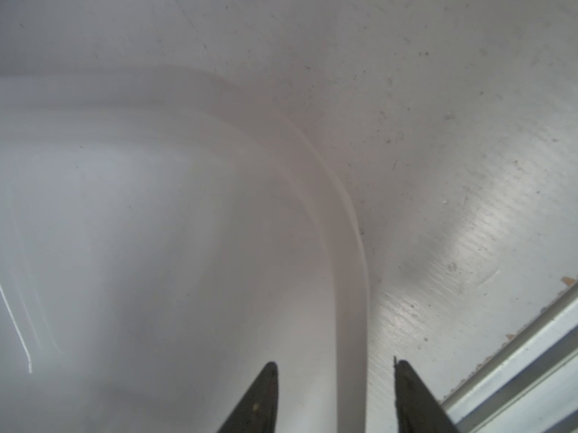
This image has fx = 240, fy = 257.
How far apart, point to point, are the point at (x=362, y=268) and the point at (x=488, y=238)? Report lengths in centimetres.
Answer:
5.6 centimetres
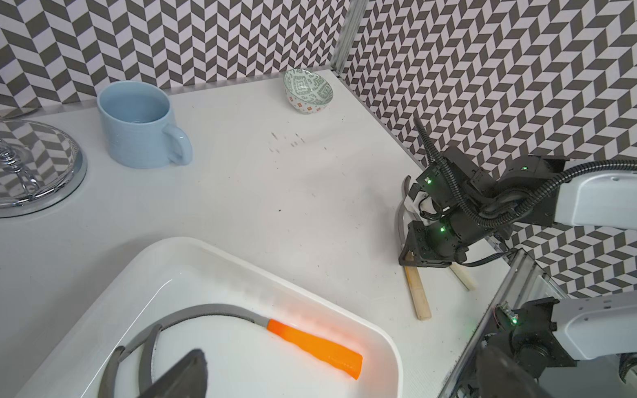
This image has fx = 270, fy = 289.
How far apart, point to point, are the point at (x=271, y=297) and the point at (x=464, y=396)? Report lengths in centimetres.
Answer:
33.6 centimetres
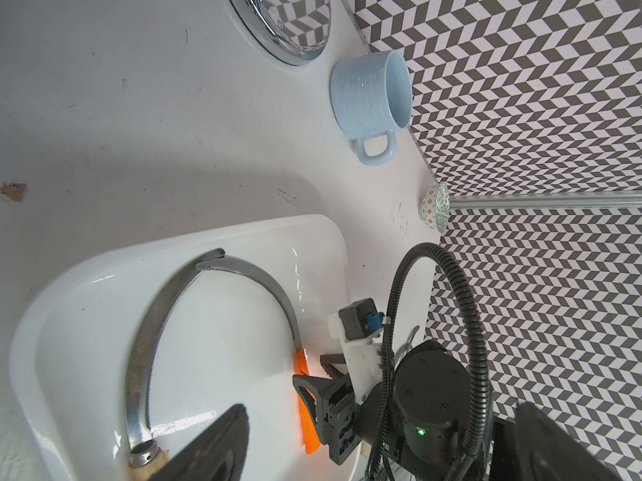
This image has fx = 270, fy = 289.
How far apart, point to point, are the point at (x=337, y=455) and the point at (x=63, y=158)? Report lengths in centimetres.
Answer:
31.4 centimetres
